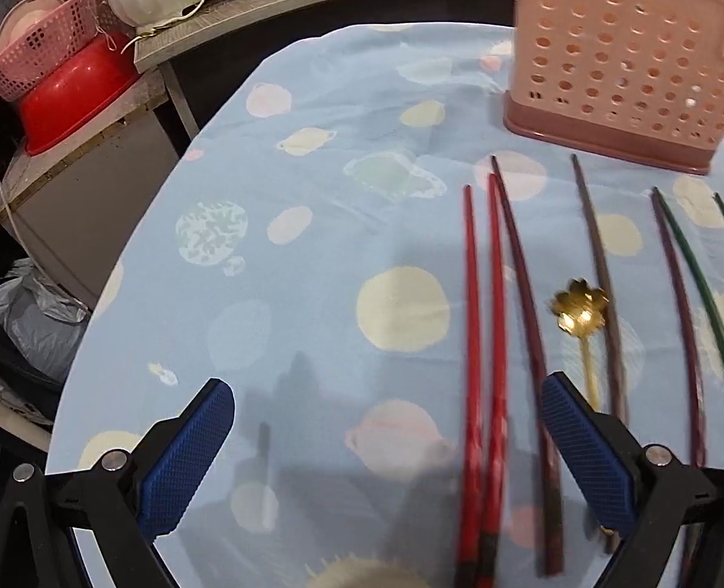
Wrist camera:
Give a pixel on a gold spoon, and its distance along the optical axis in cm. <579, 308>, 16.2 centimetres
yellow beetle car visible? No
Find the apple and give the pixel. I can't see the apple here.
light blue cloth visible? Yes
